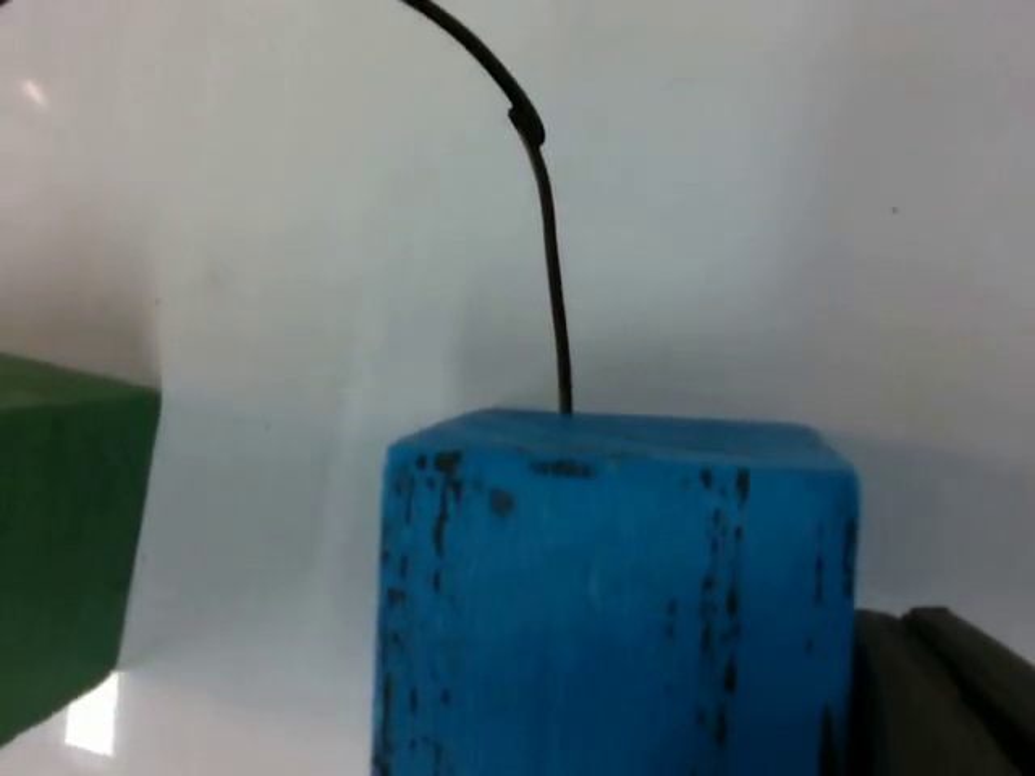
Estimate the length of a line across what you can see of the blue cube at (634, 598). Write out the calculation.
True size ≈ 4.8 cm
Endpoints: (379, 590), (852, 606)
Size in the image = sqrt((852 - 379)^2 + (606 - 590)^2) = 473 px
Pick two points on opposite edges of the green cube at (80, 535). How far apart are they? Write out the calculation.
True size ≈ 5.1 cm
Endpoints: (80, 371), (80, 695)
Size in the image = 695 - 371 = 324 px
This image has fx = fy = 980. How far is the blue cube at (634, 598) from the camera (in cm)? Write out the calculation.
Distance = focal length * true size / size in the image = 980 * 4.8 / 473 = 9.9 cm
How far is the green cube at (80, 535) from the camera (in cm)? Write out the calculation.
Distance = focal length * true size / size in the image = 980 * 5.1 / 324 = 15.4 cm
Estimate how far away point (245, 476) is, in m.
0.160
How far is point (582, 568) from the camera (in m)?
0.101
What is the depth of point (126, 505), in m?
0.157
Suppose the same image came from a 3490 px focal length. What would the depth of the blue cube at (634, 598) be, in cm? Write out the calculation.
Distance = focal length * true size / size in the image = 3490 * 4.8 / 473 = 35.4 cm
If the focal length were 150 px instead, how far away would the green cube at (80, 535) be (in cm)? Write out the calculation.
Distance = focal length * true size / size in the image = 150 * 5.1 / 324 = 2.4 cm
